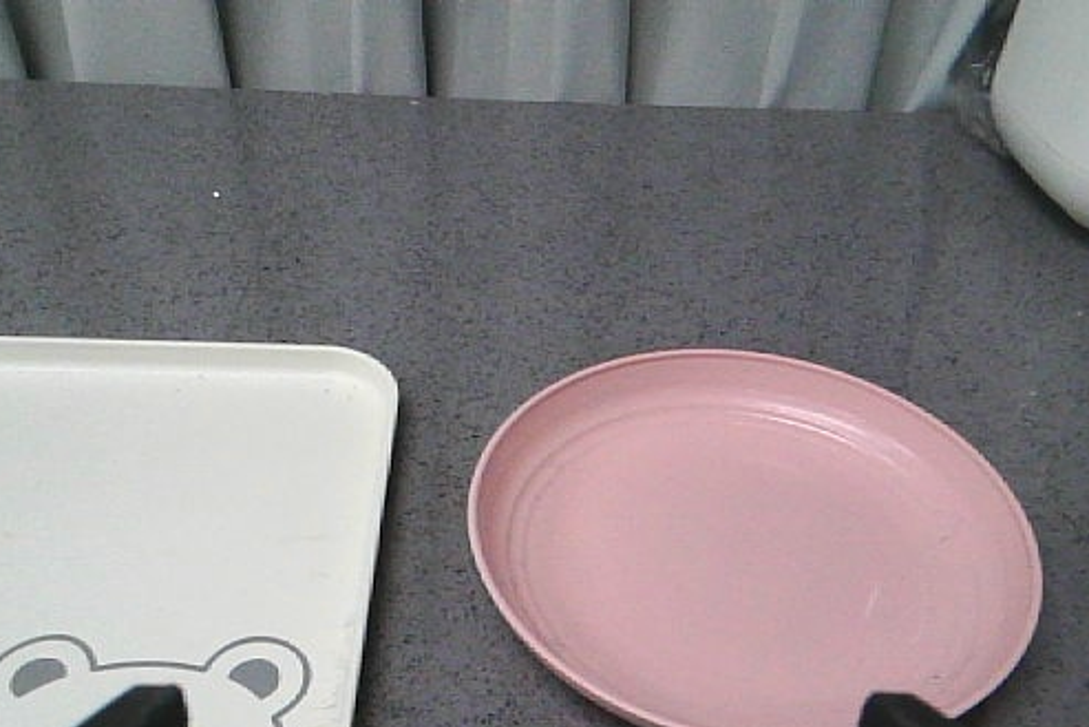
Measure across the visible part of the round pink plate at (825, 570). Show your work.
True span ≈ 19.5 cm
Edges: (470, 488), (1036, 619)
Span in pixels = √((1036 - 470)² + (619 - 488)²) = 581 px
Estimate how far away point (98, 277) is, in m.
0.544
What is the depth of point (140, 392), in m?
0.469
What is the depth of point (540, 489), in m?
0.421
